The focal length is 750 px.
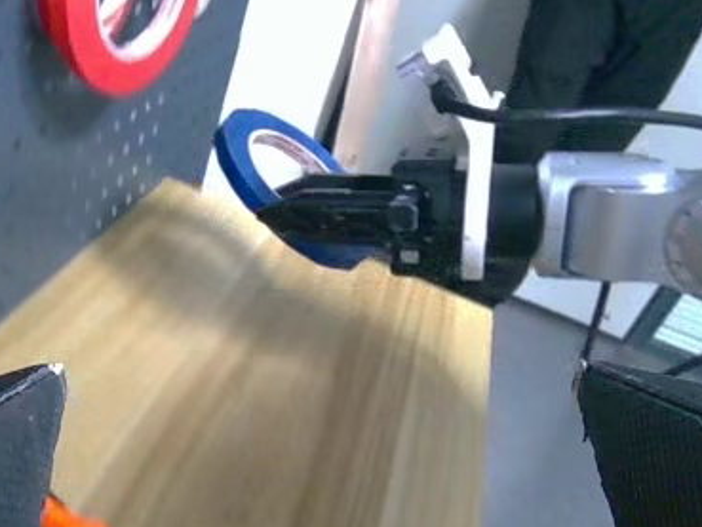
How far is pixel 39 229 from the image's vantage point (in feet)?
1.246

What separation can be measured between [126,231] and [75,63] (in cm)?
17.2

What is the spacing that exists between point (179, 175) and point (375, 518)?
334mm

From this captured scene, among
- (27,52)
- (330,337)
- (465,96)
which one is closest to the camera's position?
(27,52)

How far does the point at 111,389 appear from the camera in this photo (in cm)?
35.5

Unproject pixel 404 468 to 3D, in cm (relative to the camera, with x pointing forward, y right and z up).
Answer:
(38.5, 2.7, -10.7)

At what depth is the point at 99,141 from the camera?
0.422 meters

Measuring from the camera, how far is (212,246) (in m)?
0.502

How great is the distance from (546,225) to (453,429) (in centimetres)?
12.4

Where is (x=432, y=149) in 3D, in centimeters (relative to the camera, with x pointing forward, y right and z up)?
(41.2, 4.2, 6.0)

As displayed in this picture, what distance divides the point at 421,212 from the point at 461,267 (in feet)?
0.126

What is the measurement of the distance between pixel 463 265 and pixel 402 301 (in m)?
0.138

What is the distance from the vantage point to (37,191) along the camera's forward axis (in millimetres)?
364

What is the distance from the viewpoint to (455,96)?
38.7 cm

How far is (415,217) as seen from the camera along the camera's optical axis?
0.382 meters

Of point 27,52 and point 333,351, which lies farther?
point 333,351

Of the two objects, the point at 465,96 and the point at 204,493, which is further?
the point at 465,96

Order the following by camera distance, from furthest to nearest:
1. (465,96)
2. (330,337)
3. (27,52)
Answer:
1. (330,337)
2. (465,96)
3. (27,52)

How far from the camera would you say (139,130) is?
0.479 metres

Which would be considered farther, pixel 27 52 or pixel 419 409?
pixel 419 409

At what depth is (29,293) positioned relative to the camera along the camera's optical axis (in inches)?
15.26

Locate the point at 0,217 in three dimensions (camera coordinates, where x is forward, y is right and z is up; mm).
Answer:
(337, -165, 22)

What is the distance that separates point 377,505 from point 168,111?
31.2 cm
